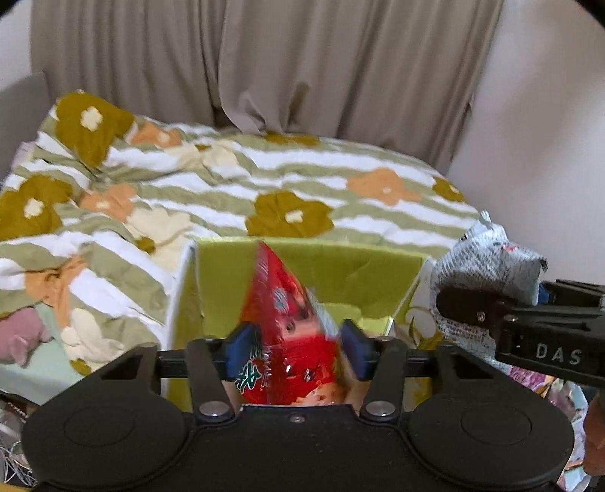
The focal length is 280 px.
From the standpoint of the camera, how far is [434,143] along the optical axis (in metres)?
1.29

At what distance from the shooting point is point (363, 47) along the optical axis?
0.94 meters

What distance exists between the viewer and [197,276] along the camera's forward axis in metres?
0.24

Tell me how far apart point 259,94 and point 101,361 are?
107.8cm

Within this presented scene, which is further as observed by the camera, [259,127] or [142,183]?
[259,127]

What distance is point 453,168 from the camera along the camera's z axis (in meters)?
1.30

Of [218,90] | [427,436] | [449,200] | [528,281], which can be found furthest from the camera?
[449,200]

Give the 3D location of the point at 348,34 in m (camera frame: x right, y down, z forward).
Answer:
(0.204, -0.933, 0.858)

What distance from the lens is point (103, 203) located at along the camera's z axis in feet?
2.15

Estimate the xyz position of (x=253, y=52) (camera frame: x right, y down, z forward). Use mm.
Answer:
(-174, -809, 854)

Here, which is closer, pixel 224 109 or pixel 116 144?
pixel 116 144

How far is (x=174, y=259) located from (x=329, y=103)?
0.95 m

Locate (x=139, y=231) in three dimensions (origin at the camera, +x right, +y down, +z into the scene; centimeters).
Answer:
(-38.4, -7.5, 60.0)

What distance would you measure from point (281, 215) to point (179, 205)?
0.28 metres

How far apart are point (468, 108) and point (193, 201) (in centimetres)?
134.8

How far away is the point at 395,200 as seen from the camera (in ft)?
2.94

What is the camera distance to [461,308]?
0.401ft

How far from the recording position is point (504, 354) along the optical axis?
0.09m

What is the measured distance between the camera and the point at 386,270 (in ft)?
0.94

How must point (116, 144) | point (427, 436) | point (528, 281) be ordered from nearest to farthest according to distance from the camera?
point (427, 436)
point (528, 281)
point (116, 144)

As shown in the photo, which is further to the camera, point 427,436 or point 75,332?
point 75,332

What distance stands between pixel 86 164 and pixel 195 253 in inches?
31.37

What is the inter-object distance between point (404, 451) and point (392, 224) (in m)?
0.82
